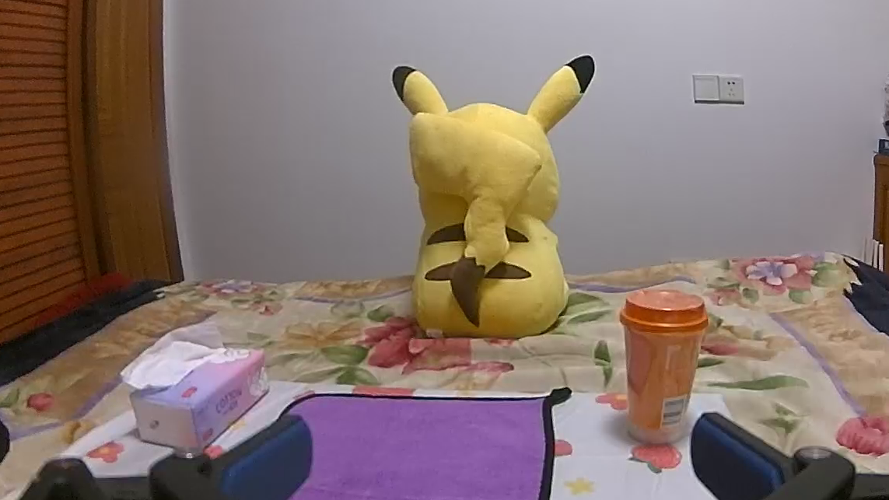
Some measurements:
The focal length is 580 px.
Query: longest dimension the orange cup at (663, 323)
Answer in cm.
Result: 14.2
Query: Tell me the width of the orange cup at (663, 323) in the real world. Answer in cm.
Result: 6.4
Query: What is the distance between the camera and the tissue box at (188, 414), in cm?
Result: 48.9
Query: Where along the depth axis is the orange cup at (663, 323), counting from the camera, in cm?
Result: 48.5
